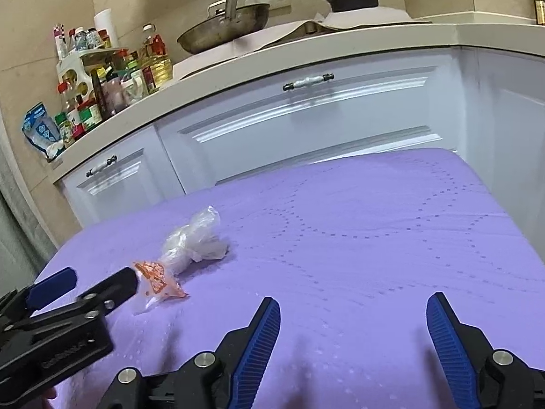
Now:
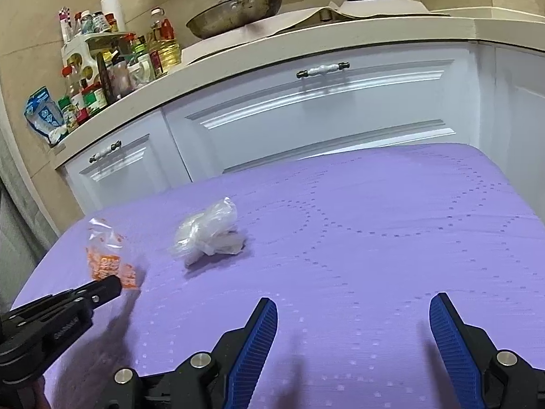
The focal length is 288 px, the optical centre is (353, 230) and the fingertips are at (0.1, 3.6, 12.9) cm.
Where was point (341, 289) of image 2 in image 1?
[312, 287]
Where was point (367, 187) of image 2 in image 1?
[344, 194]
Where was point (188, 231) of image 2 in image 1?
[177, 240]
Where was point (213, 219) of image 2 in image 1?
[199, 226]
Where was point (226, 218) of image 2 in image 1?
[210, 225]
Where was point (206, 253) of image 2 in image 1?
[194, 260]
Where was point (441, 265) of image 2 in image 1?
[408, 263]
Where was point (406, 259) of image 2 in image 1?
[375, 259]
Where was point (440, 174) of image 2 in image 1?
[414, 179]
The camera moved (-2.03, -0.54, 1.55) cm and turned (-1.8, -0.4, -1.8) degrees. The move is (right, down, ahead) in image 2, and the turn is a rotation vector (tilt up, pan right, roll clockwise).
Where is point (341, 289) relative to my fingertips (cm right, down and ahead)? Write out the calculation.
Match in image 1: (312, 287)
Lens distortion: small
With the camera's turn undone = (312, 287) rotated by (1.8, 0.4, 1.8) degrees = (313, 276)
Parallax in x = 313 - 341 = -28 px
Pixels from centre = 313 - 353 = -40 px
Depth = (focal length * move right - pixels from centre * move ahead) / parallax = (288 * (-2.03) - (-40) * 1.55) / (-28) = (-584.64 - (-62)) / (-28) = -522.64 / (-28) = 18.7 cm
Right of the camera = (x - centre x) * depth / focal length = (341 - 353) * 18.7 / 288 = -0.8 cm
Down from the camera = (y - centre y) * depth / focal length = (289 - 230) * 18.7 / 288 = 3.8 cm
Offset = (right, down, depth) - fingertips = (-0.8, 3.8, 18.7) - (0.1, 3.6, 12.9) = (-0.9, 0.2, 5.8) cm
If I closed now, would that point be between the fingertips? no
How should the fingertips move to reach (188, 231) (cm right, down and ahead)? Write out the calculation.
Match in image 1: (177, 240)
Lens distortion: too large to triangulate
Estimated depth ~ 20.9 cm
Right of the camera ~ -13.6 cm
Down from the camera ~ 0.1 cm
Offset = (right, down, depth) - fingertips = (-13.6, 0.1, 20.9) - (0.1, 3.6, 12.9) = (-13.7, -3.5, 8.0) cm
If I closed now, would that point be between the fingertips? no
